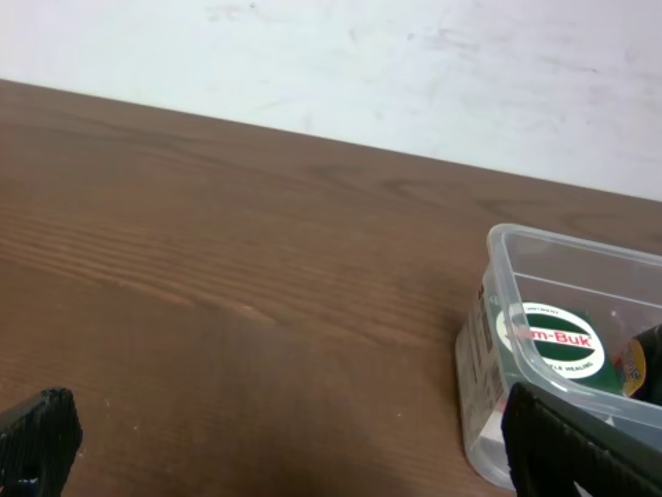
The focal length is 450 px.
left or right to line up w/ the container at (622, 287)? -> right
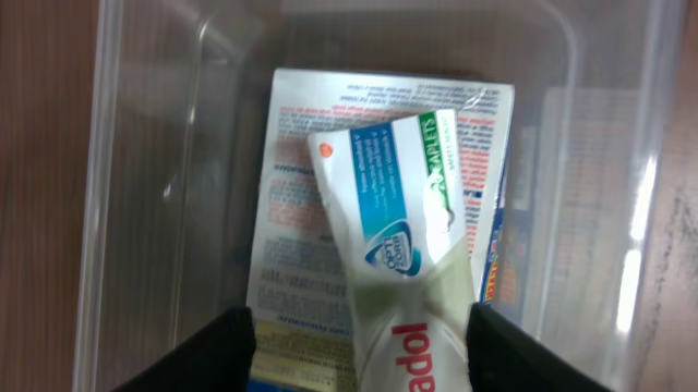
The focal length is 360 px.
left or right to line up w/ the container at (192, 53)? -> left
